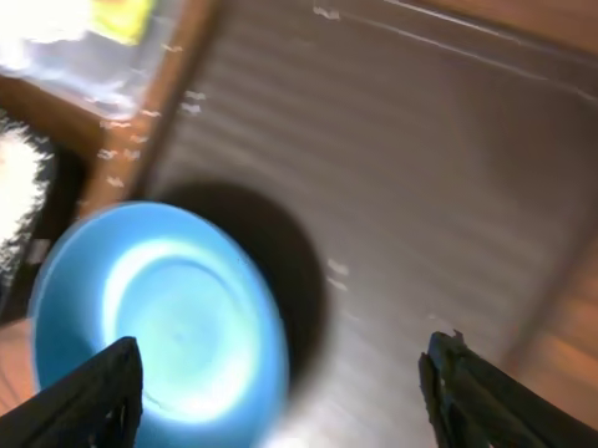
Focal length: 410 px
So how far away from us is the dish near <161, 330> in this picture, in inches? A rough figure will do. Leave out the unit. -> 12
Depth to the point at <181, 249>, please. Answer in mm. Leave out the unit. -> 311
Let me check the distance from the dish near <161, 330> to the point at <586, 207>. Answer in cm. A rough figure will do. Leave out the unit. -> 30
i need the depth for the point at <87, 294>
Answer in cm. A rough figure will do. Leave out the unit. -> 32
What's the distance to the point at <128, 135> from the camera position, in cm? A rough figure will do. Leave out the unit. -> 33
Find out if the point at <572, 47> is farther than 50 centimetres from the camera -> No.
